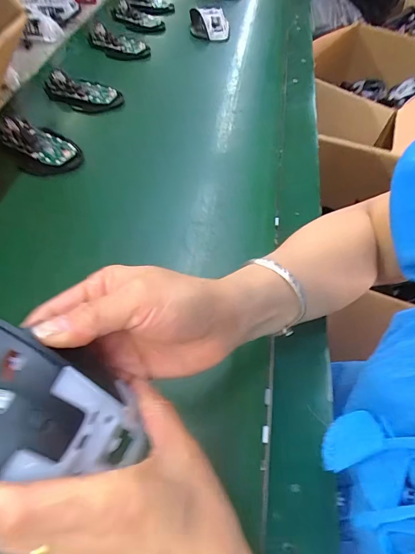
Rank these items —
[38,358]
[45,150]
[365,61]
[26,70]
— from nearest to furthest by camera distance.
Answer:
[38,358] → [45,150] → [26,70] → [365,61]

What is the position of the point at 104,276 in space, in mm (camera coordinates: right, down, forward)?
(-62, 0, 218)

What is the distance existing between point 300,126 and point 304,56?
0.140 meters

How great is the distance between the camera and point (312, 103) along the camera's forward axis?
622 millimetres

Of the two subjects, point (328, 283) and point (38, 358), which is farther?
point (328, 283)

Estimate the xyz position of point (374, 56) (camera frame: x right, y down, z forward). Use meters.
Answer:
(0.599, -0.790, 1.316)

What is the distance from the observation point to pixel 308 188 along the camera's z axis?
0.812m

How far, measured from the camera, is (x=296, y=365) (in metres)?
0.309

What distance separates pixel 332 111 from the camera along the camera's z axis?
991 millimetres

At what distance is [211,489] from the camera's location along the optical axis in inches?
7.52

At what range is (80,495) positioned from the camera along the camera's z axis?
158 millimetres

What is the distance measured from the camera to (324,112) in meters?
0.981

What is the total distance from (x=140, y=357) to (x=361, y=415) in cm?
15.0

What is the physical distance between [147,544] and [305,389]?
0.174 m

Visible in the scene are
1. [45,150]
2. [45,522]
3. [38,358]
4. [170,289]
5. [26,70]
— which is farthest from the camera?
[26,70]

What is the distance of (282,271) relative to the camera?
258mm

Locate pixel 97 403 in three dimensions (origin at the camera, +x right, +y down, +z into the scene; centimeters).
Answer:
(-5.4, 6.3, 18.2)

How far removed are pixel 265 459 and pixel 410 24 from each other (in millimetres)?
1833

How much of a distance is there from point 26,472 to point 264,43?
33.16 inches

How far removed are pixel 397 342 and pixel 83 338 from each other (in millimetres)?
196

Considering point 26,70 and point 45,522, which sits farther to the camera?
point 26,70

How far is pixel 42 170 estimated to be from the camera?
445 millimetres
